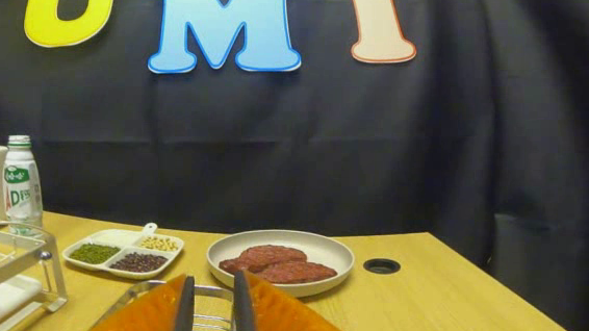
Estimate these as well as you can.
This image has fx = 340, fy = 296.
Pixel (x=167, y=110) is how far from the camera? 71.7 centimeters
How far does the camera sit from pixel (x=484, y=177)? 76.2 centimeters
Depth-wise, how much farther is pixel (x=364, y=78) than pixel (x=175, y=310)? 66.0 centimeters
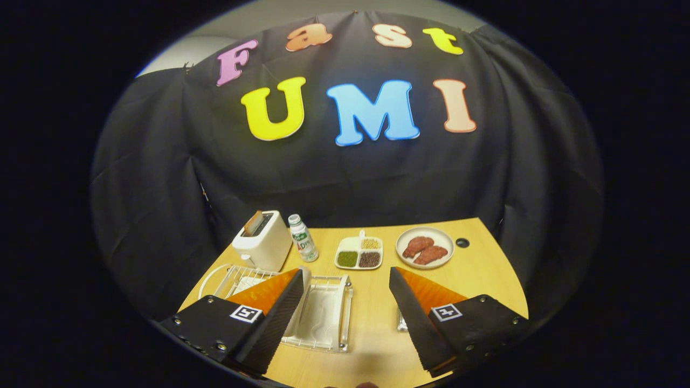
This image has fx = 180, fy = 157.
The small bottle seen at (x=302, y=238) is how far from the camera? 51.6 centimeters
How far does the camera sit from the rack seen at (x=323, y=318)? 33.9 centimeters
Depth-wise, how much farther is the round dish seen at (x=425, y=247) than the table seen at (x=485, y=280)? 18.5 centimeters
